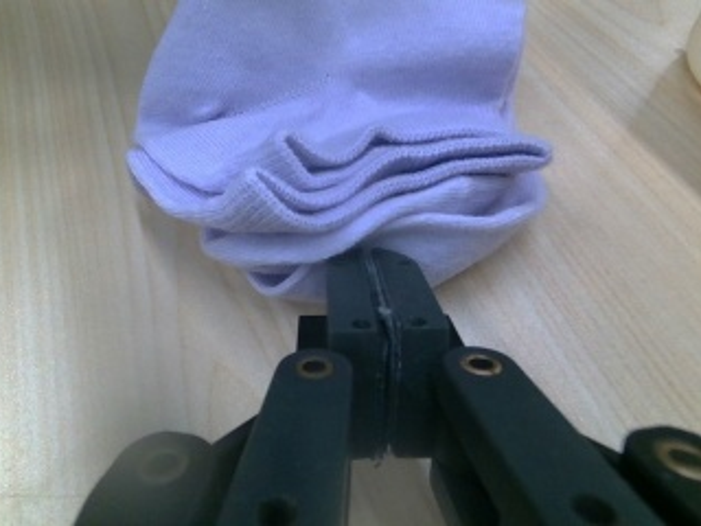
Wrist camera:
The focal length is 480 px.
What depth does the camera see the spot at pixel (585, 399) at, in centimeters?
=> Approx. 10.4 cm
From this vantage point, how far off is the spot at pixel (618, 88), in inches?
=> Approx. 5.8 in
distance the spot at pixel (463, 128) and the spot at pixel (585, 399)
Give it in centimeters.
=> Approx. 6.3 cm
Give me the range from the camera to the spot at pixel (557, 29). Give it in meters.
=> Approx. 0.162 m
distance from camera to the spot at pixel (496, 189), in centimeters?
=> Approx. 9.2 cm
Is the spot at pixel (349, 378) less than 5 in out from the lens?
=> Yes
